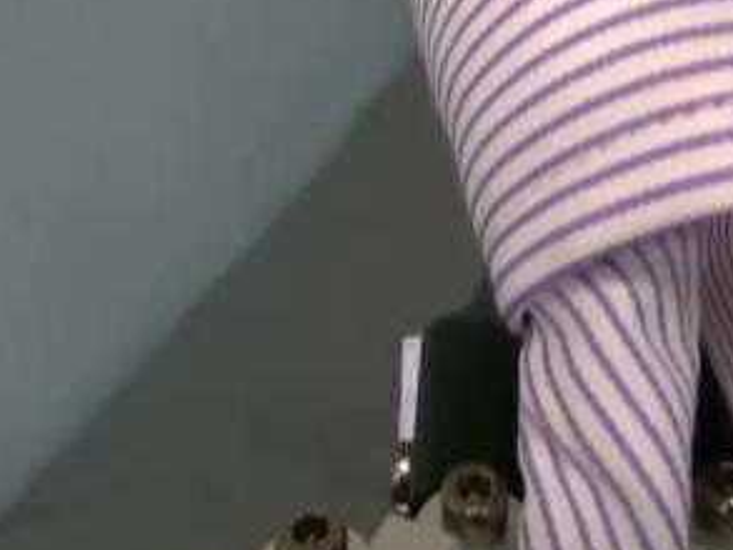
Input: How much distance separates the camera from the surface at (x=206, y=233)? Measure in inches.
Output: 25.5 in.
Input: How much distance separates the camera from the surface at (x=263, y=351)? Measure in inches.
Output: 23.0 in.
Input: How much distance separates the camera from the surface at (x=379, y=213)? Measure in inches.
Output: 24.9 in.
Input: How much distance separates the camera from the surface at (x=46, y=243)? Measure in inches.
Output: 22.1 in.
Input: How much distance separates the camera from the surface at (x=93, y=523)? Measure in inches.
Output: 21.3 in.
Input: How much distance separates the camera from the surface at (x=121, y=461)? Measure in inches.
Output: 22.2 in.
